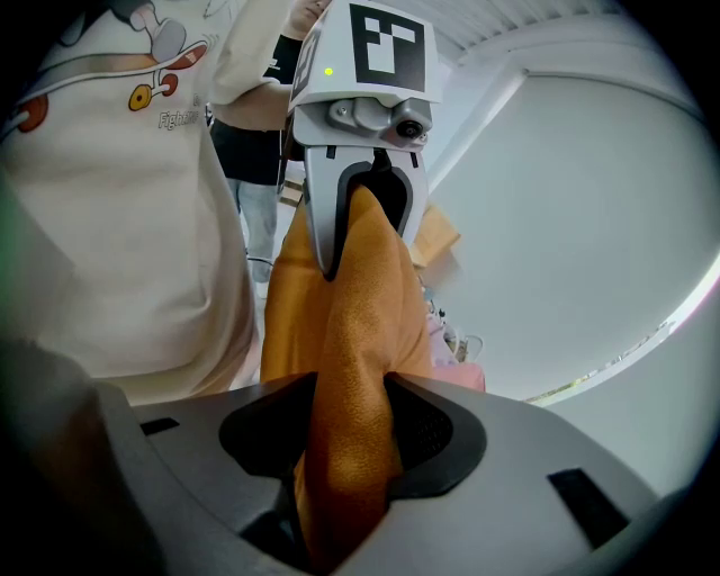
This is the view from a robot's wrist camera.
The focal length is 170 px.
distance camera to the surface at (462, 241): 105.7 centimeters
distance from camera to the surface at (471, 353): 85.6 centimeters
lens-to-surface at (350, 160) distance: 9.8 centimeters
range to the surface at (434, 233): 104.7 centimeters
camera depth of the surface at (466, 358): 87.6 centimeters
